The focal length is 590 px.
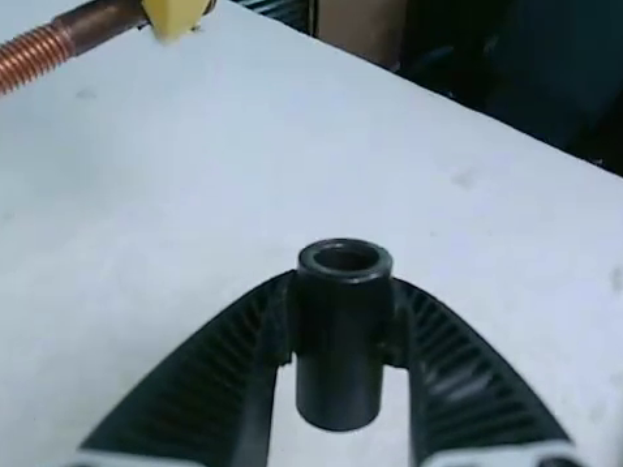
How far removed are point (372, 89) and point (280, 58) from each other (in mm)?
80

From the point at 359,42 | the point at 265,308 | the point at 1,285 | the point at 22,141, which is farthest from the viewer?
the point at 359,42

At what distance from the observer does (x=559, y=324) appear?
296 mm

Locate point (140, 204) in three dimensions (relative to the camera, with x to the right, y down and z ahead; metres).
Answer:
(-0.088, -0.015, 0.311)

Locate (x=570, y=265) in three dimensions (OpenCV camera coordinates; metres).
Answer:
(0.152, 0.019, 0.335)

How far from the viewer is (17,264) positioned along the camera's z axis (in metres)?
0.27

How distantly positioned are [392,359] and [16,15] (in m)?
0.44

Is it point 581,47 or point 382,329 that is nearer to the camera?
point 382,329

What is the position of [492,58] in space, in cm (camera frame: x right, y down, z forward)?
(15.7, -15.3, 49.5)

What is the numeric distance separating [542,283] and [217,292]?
0.581 ft

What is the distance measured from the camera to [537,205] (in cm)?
37.9

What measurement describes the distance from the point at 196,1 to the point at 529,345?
23.2cm

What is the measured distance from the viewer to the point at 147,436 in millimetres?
87

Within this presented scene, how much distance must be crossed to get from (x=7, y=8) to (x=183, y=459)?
1.523 ft

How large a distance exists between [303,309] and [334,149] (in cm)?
27.2

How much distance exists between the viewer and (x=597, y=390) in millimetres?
267

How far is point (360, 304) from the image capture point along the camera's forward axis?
0.12m

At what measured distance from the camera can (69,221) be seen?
0.960 ft

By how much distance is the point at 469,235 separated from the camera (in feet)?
1.12

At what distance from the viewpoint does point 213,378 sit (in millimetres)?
100

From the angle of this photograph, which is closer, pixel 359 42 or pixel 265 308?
pixel 265 308

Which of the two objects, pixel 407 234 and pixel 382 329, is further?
pixel 407 234

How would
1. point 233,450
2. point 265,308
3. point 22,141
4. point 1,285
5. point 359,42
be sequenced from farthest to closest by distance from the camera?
point 359,42 → point 22,141 → point 1,285 → point 265,308 → point 233,450
